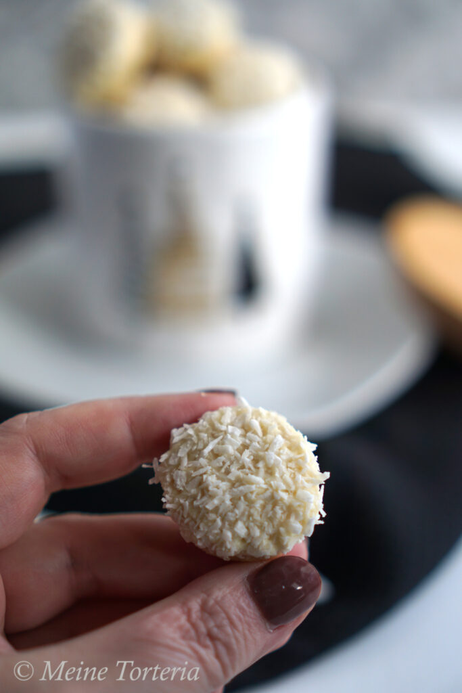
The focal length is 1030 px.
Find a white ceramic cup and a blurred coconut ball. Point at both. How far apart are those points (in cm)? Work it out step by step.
White ceramic cup: at (203, 227), depth ≈ 32.6 cm
Blurred coconut ball: at (253, 76), depth ≈ 31.8 cm
Offset across the image ≈ 4.8 cm
Depth offset = 32.6 − 31.8 = 0.8 cm
Total distance = √(offset across the image² + depth offset²) = √(4.8² + 0.8²) = 4.9 cm
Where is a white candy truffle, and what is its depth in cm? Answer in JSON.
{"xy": [241, 484], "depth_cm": 18.0}
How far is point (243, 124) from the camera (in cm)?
31.4
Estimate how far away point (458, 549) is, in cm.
24.1
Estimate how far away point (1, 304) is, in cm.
37.1
